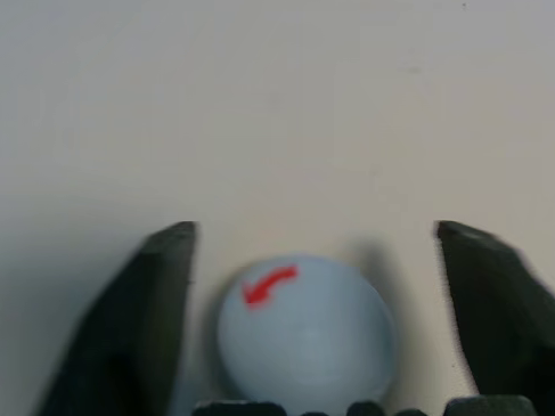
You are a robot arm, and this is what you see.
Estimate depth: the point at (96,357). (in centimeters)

Maybe 7.3 cm.

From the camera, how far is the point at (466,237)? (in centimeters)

About 11.0 cm from the camera.

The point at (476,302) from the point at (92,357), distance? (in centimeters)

Roughly 8.2 cm in a straight line.

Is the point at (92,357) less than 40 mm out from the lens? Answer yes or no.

No

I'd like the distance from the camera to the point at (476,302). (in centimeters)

Around 10.4 cm.

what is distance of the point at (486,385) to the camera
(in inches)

It's 3.9 in away.

